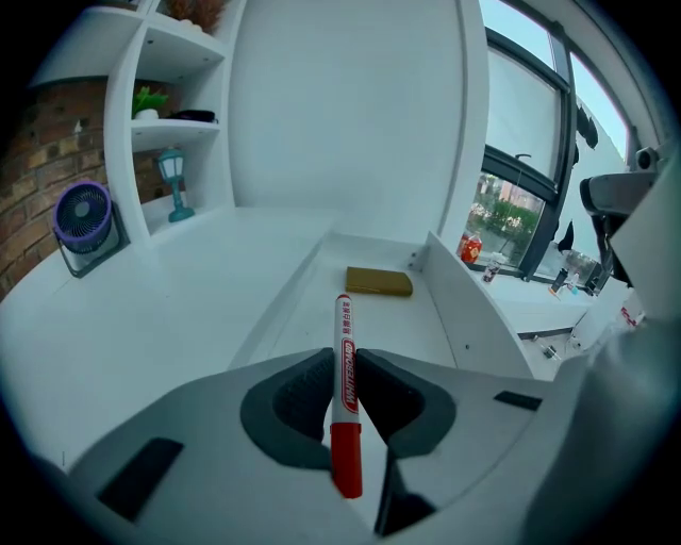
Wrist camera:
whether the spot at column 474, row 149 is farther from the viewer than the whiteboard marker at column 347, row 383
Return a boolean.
True
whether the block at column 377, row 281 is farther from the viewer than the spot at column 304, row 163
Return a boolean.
False
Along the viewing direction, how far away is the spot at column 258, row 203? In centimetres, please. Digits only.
55.8
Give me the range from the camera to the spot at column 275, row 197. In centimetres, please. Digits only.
54.6
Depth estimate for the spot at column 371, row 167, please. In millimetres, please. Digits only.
474
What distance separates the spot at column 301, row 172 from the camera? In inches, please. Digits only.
19.5
